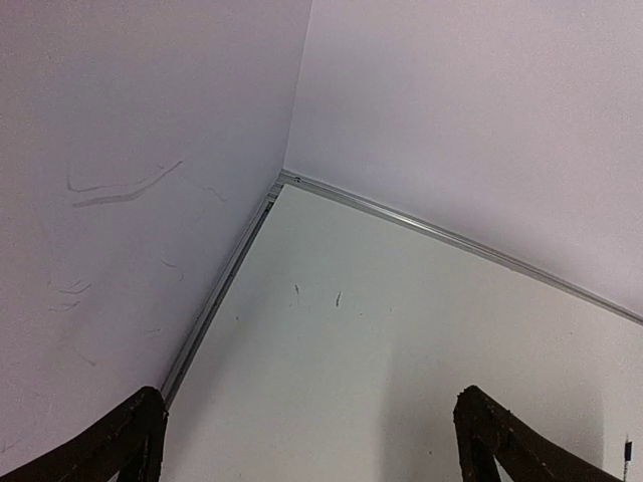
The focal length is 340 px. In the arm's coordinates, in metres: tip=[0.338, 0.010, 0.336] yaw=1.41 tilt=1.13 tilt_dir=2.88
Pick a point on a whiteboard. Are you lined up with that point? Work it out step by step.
Whiteboard: pixel (354, 326)
Spot straight below the gripper: (254, 449)
Offset right in the image ≈ 0.132 m
Offset up in the image ≈ 0.178 m
Image right, in the arm's axes = (cos(yaw), sin(yaw)) = (cos(1.41), sin(1.41)) = (0.160, 0.987)
Image up, in the arm's axes = (-sin(yaw), cos(yaw)) = (-0.987, 0.160)
Move = offset right × image right + offset up × image up = 0.132 × (0.160, 0.987) + 0.178 × (-0.987, 0.160) = (-0.155, 0.159) m
Goal = tip + move = (0.338, 0.010) + (-0.155, 0.159) = (0.183, 0.169) m
Length of the move = √((-0.155)² + 0.159²) = 0.222 m
Lined up (within 0.02 m)? 0.222 ≥ 0.02, so no
